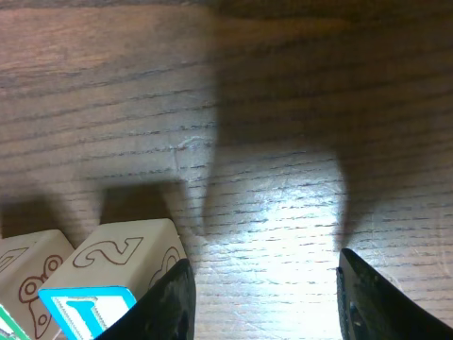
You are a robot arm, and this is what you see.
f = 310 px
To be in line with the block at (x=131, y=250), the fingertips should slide 4 centimetres to the left.
